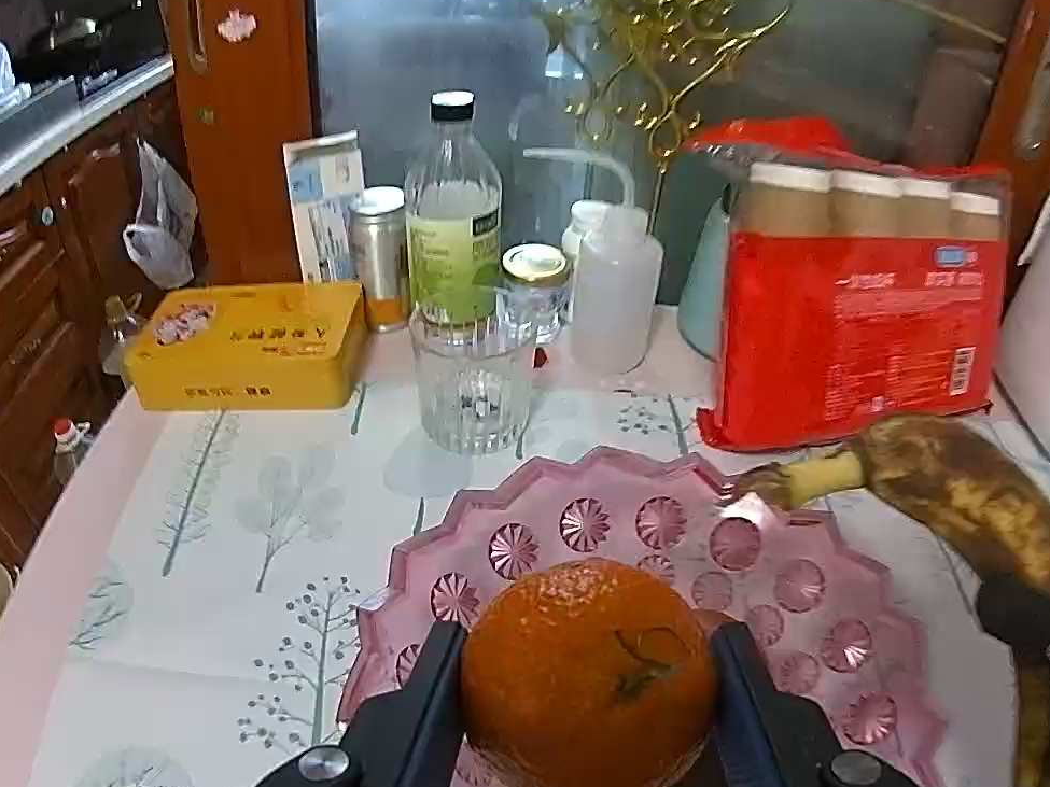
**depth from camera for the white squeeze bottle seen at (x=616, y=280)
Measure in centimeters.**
46.5 cm.

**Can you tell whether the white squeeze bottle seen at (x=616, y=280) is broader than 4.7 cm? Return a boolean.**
True

